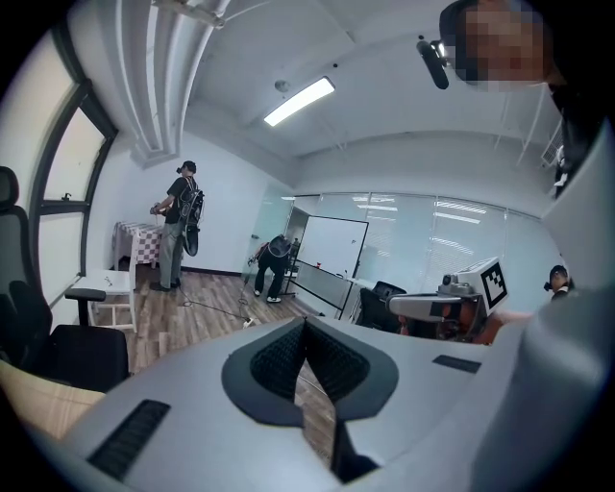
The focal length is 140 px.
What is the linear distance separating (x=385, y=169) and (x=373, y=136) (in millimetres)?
844

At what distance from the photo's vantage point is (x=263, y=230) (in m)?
3.28

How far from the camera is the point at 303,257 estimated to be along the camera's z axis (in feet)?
8.62

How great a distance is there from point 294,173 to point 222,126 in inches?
79.91

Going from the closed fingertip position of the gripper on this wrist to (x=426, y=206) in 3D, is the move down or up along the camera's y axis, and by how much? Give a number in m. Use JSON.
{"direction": "up", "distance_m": 0.628}

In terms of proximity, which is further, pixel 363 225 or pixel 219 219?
pixel 219 219

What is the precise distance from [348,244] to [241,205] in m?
2.26

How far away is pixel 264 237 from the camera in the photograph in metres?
3.34

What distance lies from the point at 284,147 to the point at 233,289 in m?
3.37

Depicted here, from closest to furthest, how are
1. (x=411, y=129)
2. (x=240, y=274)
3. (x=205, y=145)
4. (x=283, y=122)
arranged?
(x=411, y=129)
(x=205, y=145)
(x=283, y=122)
(x=240, y=274)

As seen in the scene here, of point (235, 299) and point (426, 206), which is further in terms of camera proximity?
point (235, 299)

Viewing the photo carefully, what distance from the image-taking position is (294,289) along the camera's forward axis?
3012 millimetres

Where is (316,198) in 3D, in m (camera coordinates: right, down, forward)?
(0.311, -1.099, 3.194)

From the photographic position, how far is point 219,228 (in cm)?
262.3

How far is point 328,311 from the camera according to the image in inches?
93.89

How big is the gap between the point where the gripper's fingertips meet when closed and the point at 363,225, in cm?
206.7

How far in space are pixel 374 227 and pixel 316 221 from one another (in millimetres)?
987

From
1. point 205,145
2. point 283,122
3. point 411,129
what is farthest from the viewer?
point 283,122

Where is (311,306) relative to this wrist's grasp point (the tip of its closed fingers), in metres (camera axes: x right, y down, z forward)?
(0.160, 1.079, 2.521)

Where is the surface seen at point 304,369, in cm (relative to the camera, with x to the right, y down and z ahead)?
(1.2, 117.8, 114.1)

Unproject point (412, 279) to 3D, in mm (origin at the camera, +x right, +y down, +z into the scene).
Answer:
(1481, 441, 1659)

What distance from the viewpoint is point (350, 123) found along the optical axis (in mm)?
2024

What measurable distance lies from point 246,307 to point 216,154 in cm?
281.8

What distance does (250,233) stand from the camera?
308.8 centimetres

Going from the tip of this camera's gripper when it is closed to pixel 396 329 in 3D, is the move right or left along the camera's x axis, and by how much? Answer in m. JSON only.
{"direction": "right", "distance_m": 0.826}

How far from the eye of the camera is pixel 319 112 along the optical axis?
195.3 cm

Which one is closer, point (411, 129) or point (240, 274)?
point (411, 129)
